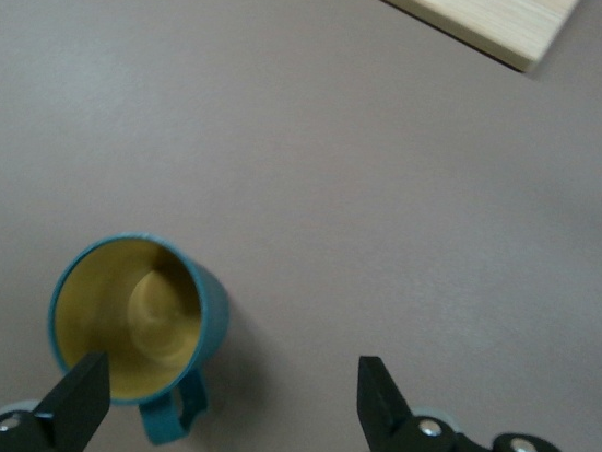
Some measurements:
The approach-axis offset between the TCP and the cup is 0.14 metres.
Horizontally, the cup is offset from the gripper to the left.
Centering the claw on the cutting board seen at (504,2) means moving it 0.19 metres to the right and 0.21 metres up.
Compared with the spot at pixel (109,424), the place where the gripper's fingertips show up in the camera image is higher.
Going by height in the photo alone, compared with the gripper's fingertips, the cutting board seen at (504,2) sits higher.
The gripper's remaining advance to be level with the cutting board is 0.17 metres.
